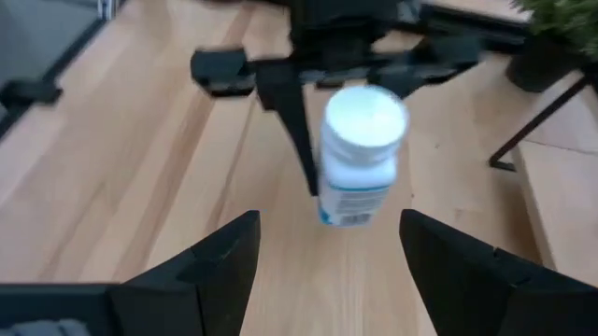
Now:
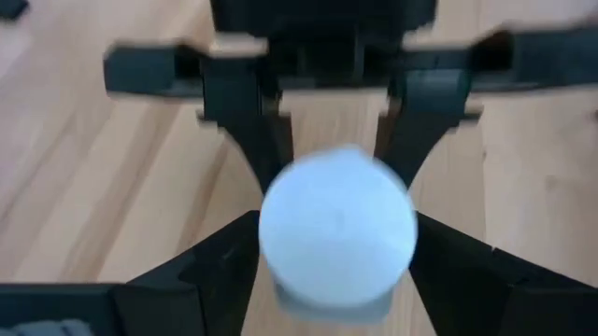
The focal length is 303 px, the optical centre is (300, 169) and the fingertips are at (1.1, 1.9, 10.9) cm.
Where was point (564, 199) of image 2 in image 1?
[467, 224]
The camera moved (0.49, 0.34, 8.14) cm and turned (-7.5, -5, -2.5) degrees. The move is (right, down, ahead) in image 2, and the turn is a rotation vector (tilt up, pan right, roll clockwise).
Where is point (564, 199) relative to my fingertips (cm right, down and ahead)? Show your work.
Same point in image 1: (467, 224)
Lens distortion: small
Corrected for the turn = (467, 224) rotated by (7.5, 5, 2.5) degrees = (498, 194)
Parallax in x = 498 − 564 = -66 px
Pixels from centre = 498 − 300 = 198 px
Depth = (focal length × move right − pixels from centre × move ahead) ÷ parallax = (303 × 0.49 − 198 × 8.14) ÷ (-66) = (148.47 − 1611.72) ÷ (-66) = -1463.25 ÷ (-66) = 22.2 cm
Right of the camera ≈ 19.6 cm
Down from the camera ≈ 2.2 cm
Offset = (right, down, depth) − fingertips = (19.6, 2.2, 22.2) − (1.1, 1.9, 10.9) = (18.5, 0.3, 11.3) cm
If I closed now, would that point be between the fingertips? no
